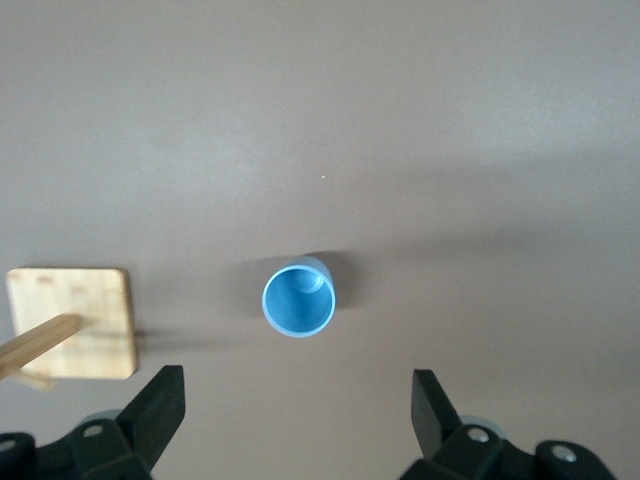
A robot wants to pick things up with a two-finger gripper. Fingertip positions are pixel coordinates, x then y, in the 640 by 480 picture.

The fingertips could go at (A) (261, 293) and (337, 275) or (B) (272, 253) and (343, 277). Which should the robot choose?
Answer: A

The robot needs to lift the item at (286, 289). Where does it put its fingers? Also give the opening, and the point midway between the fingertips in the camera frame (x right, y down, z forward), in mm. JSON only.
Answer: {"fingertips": [[262, 284], [338, 305]], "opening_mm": 90, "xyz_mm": [-26, 58, 445]}

